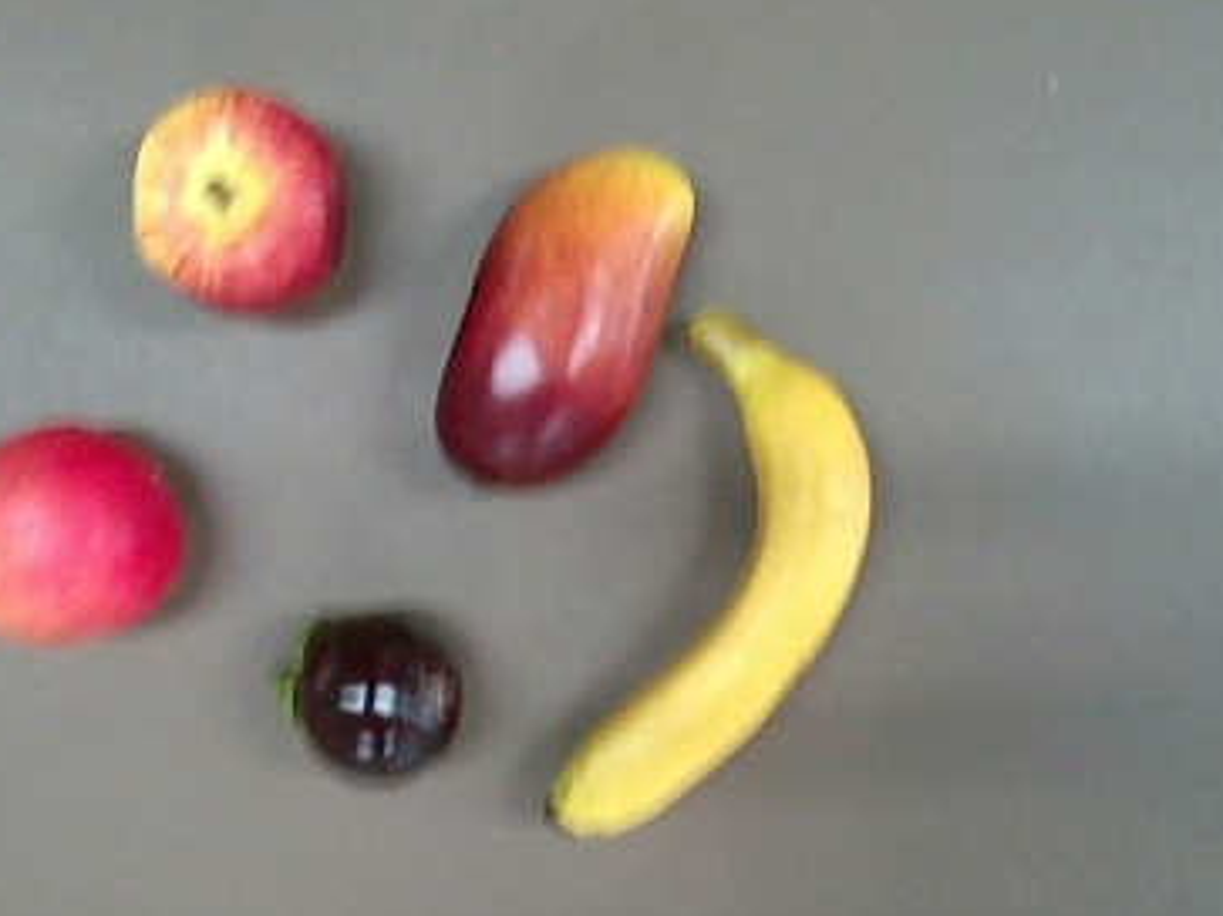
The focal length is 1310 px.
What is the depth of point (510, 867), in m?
0.504
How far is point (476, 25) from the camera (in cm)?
45.3
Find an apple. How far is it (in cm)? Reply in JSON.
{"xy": [234, 203], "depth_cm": 40.4}
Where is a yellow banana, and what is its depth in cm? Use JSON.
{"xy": [749, 587], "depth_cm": 45.4}
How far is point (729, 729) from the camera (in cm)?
45.7
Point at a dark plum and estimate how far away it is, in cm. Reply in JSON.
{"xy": [379, 692], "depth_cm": 44.1}
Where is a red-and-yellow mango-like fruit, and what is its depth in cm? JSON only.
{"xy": [571, 308], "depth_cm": 41.5}
